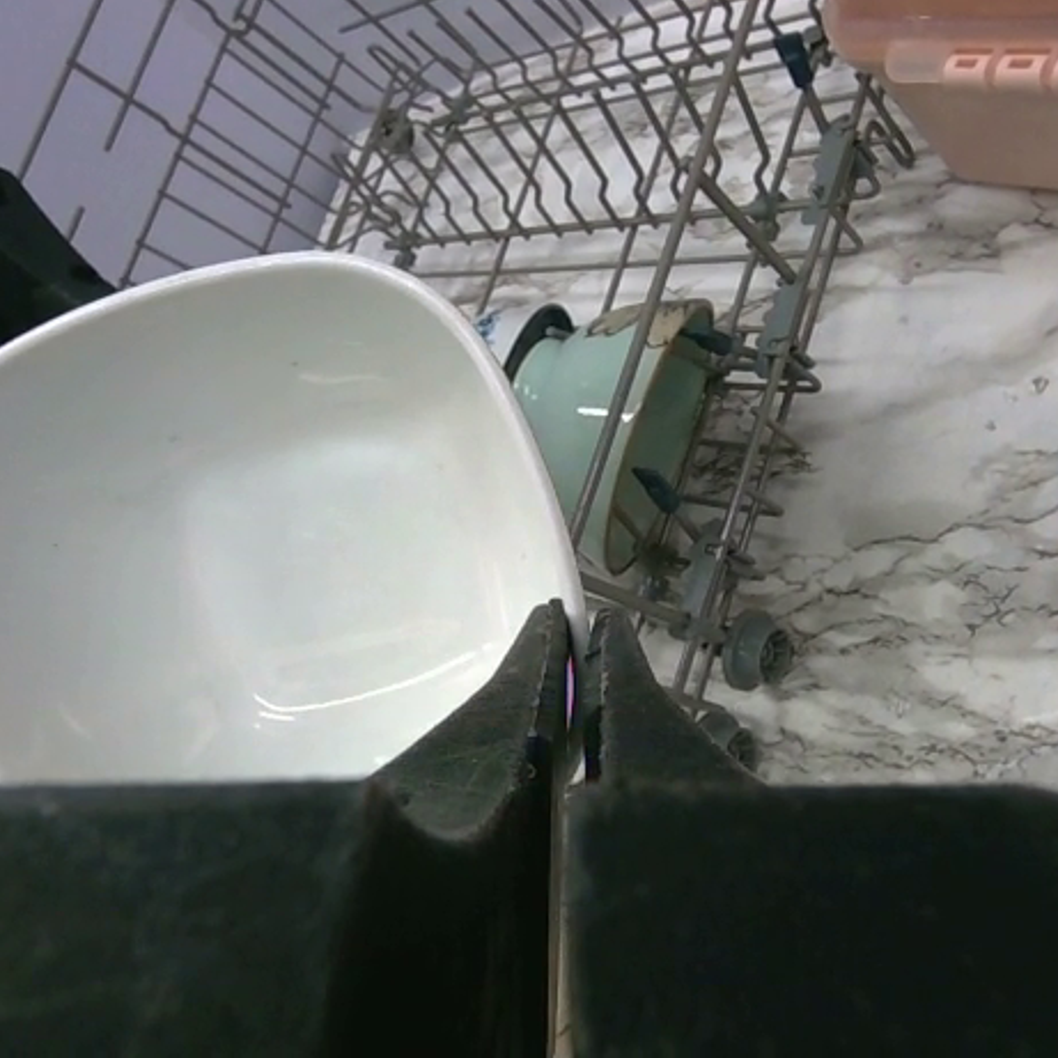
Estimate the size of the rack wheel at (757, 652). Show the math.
Real size ≈ 3.1 cm
Opposite edges: (757, 611), (757, 685)
Apparent size = 685 - 611 = 74 px
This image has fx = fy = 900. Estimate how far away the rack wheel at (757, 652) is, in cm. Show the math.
Distance from the camera = focal length * real size / apparent size = 900 * 3.1 / 74 = 37.7 cm
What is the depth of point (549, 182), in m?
0.634
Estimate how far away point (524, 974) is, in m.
0.063
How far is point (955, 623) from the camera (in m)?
0.363
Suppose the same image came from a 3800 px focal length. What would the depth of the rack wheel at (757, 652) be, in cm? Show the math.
Distance from the camera = focal length * real size / apparent size = 3800 * 3.1 / 74 = 159.2 cm
